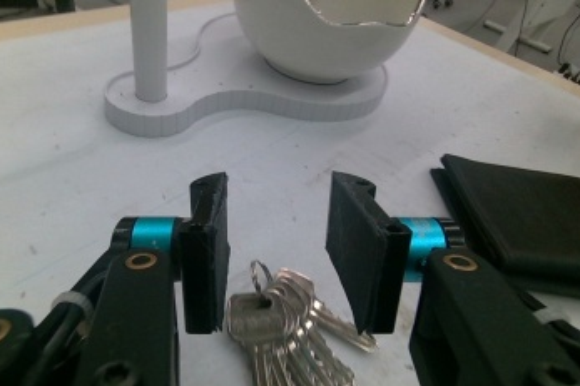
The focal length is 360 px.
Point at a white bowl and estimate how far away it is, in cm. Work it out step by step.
Pixel: (325, 39)
Endpoints: (249, 41), (403, 41)
Apparent span = 403 - 249 = 154 px
Real span ≈ 10.7 cm
Depth = focal length * real span / apparent span = 360 * 10.7 / 154 = 25.0 cm
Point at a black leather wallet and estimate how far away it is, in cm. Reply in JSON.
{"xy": [527, 213], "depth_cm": 20.9}
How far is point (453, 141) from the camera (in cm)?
28.8
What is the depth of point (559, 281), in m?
0.19
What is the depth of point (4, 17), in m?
1.57
